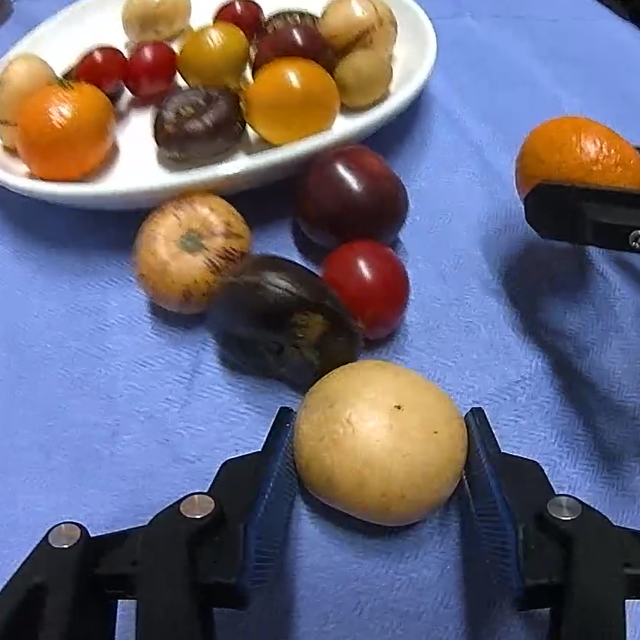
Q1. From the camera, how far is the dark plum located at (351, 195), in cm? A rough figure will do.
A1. about 15 cm

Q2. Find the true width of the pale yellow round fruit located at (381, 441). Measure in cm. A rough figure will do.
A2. about 4 cm

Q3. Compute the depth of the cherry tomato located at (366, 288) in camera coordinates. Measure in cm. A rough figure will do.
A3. about 13 cm

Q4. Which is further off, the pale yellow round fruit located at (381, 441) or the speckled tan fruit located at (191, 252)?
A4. the speckled tan fruit

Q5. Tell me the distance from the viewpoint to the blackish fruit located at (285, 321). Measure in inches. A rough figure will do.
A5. about 4 in

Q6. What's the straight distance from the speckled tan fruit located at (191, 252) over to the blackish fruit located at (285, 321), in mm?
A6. about 44 mm

